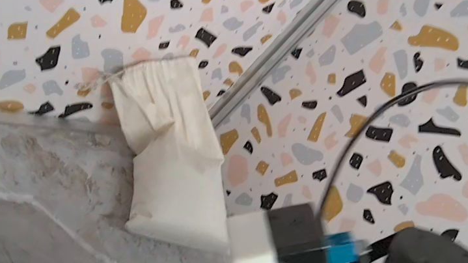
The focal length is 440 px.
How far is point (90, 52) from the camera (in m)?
0.625
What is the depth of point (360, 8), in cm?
79.3
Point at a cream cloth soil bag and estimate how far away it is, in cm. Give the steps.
Location: (157, 90)
Opposite edges: (160, 59), (180, 243)
Span in the image = √((180 - 160)² + (243 - 59)²) = 185 px
Physical span ≈ 27.4 cm
Distance from the camera = focal length · physical span / span in the image = 440 · 27.4 / 185 = 65.2 cm
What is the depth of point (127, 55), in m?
0.672
